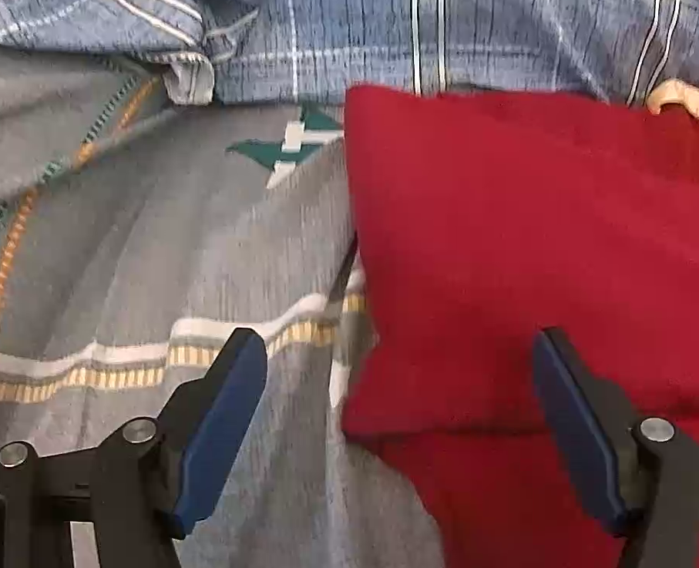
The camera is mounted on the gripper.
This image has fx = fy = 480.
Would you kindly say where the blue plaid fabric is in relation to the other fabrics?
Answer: The blue plaid fabric is next to the red and grey fabrics, along the top of the view.
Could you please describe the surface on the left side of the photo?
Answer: It is a wrinkled grey fabric with white, yellow, orange and green woven patterns.
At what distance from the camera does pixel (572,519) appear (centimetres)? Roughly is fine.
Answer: roughly 10 cm
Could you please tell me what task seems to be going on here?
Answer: The gripper seems to be handling or folding a piece of red cloth.
